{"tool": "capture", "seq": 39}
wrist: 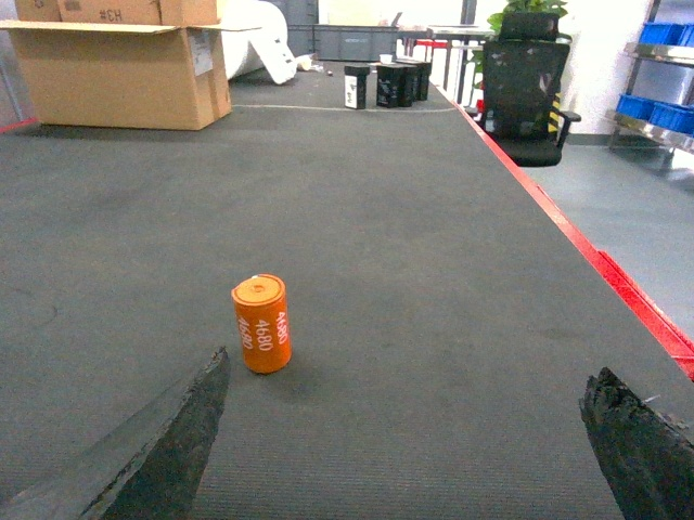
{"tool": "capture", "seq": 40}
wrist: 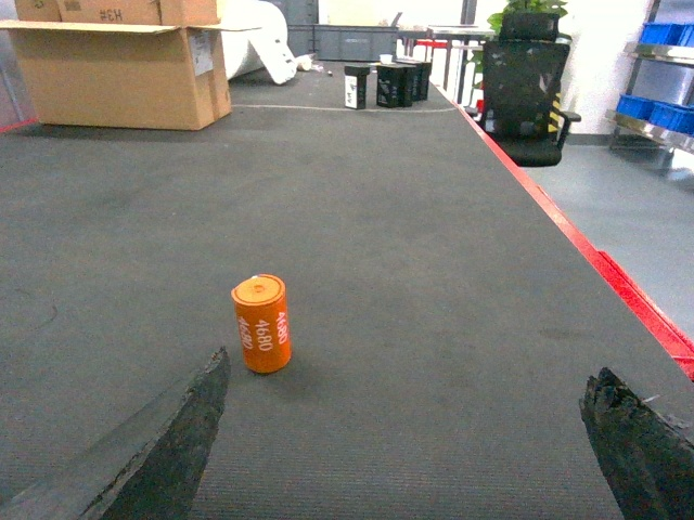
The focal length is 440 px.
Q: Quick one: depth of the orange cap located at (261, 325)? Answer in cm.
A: From the lens, the orange cap located at (261, 325) is about 36.8 centimeters away.
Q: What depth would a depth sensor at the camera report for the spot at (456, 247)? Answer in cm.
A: The spot at (456, 247) sits 63.3 centimeters from the camera.
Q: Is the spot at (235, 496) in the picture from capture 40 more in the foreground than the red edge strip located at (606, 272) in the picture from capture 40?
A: Yes
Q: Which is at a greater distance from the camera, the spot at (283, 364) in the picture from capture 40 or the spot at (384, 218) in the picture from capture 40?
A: Comparing how far the spot at (283, 364) in the picture from capture 40 and the spot at (384, 218) in the picture from capture 40 are from the camera, the farther is the spot at (384, 218) in the picture from capture 40.
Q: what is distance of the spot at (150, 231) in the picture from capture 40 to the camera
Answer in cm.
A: Along the camera's viewing axis, the spot at (150, 231) in the picture from capture 40 is 65.5 centimeters out.
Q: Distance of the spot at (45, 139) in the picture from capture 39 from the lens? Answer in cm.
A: The picture puts the spot at (45, 139) in the picture from capture 39 at a depth of 107.8 centimeters.
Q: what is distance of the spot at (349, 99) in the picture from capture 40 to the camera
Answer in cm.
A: The spot at (349, 99) in the picture from capture 40 lies at roughly 148.7 centimeters from the camera.
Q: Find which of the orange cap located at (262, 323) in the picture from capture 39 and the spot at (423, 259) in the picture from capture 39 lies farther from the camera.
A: Depth comparison of the orange cap located at (262, 323) in the picture from capture 39 and the spot at (423, 259) in the picture from capture 39: the farther is the spot at (423, 259) in the picture from capture 39.
